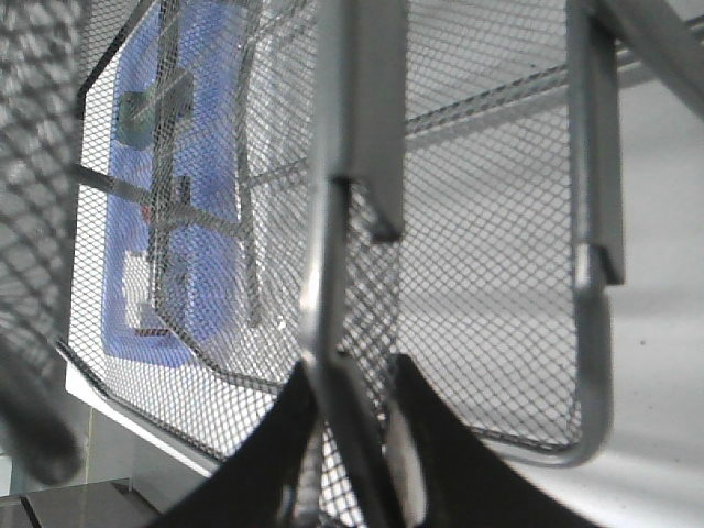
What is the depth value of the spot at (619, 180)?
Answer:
10.3 centimeters
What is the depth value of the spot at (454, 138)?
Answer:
21.9 centimeters
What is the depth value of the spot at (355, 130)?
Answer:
7.0 centimeters
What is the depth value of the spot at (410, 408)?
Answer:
8.8 centimeters
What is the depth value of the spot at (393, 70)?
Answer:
7.4 centimeters
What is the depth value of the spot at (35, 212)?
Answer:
18.7 centimeters
